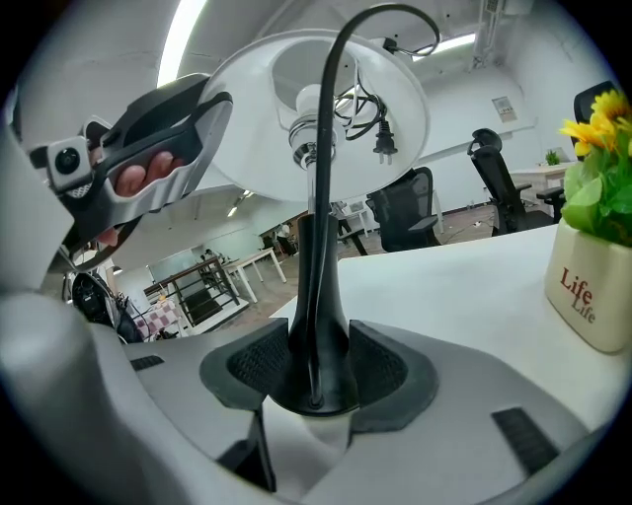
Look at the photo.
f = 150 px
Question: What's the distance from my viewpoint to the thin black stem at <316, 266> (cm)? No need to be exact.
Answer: Roughly 9 centimetres from the viewpoint.

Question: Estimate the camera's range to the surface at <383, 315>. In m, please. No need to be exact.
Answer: Estimated at 0.18 metres.

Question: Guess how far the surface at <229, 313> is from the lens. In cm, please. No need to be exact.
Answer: Maybe 220 centimetres.

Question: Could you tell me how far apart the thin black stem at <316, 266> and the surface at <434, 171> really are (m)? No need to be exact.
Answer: About 3.96 metres apart.

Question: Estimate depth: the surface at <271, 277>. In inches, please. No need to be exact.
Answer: The surface at <271, 277> sits about 146 inches away.

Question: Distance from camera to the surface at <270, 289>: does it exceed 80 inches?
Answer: Yes

